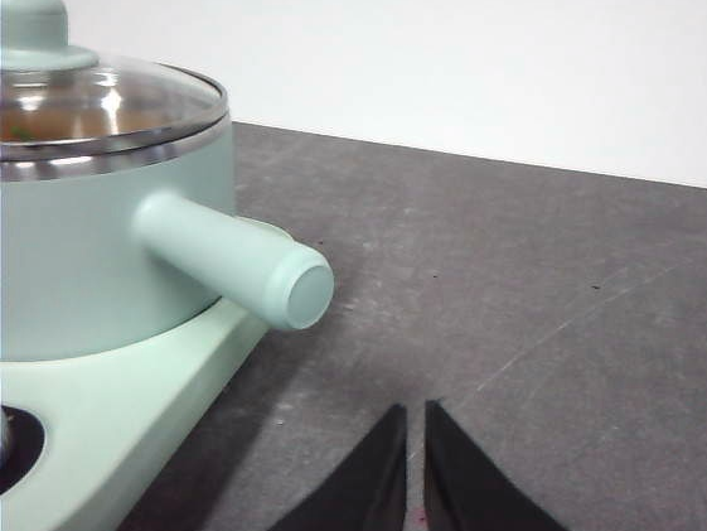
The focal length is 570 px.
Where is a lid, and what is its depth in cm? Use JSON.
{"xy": [71, 101], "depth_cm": 25.2}
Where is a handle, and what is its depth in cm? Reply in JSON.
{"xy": [279, 278], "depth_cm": 19.3}
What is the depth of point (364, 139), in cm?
73.8
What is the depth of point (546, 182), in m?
0.660
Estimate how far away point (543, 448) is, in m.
0.299
